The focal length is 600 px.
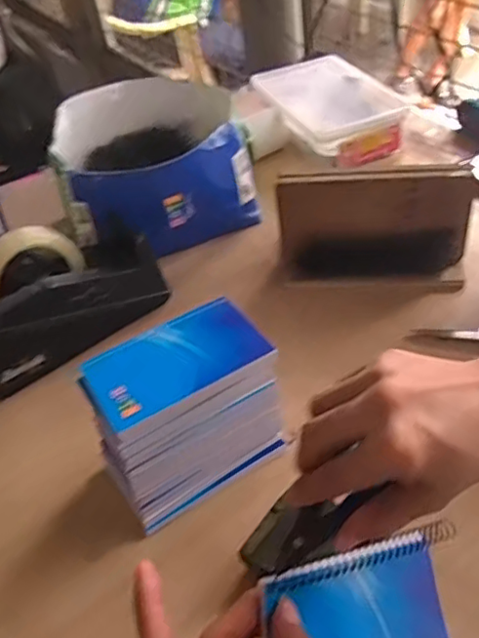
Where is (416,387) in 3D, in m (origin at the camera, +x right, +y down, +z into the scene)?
(0.089, 0.035, 0.299)

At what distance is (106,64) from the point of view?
6.753 ft

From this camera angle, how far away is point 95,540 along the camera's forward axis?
48.1cm

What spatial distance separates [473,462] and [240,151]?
52.0 cm

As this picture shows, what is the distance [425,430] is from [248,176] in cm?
51.5

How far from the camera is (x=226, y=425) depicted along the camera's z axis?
487mm

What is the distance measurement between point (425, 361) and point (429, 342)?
284 mm

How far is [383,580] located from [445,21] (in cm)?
80.1

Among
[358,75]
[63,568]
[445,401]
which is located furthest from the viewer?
[358,75]

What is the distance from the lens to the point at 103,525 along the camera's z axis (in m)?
0.49

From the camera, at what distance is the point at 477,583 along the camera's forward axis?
0.42 meters

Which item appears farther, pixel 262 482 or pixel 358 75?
pixel 358 75

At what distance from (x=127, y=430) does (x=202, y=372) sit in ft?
0.23

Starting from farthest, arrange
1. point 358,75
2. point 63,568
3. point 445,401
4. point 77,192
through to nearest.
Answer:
point 358,75
point 77,192
point 63,568
point 445,401

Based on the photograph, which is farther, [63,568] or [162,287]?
[162,287]

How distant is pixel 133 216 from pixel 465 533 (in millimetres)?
470

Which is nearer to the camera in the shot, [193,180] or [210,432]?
[210,432]

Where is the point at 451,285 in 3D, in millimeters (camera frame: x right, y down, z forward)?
(233, -37, 650)

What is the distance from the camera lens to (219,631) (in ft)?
1.05

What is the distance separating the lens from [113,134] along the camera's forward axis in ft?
2.76

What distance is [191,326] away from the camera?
1.658 feet

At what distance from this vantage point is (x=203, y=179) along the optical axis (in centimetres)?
69.1

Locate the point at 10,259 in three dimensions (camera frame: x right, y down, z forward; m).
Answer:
(-0.222, -0.057, 0.593)
